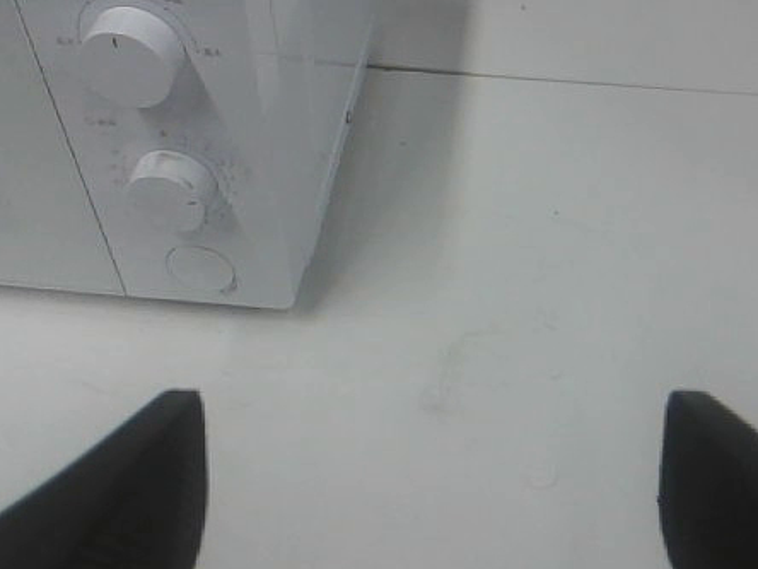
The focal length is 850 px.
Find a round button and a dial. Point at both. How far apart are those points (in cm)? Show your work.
Round button: at (132, 58), depth ≈ 33.1 cm
Dial: at (173, 190), depth ≈ 38.1 cm
Gap across the image ≈ 4.9 cm
Depth gap = 38.1 − 33.1 = 5.0 cm
Straight-line distance = √(gap across the image² + depth gap²) = √(4.9² + 5.0²) = 7.0 cm
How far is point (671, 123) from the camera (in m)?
0.613
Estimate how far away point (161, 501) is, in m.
0.098
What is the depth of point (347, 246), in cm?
52.1
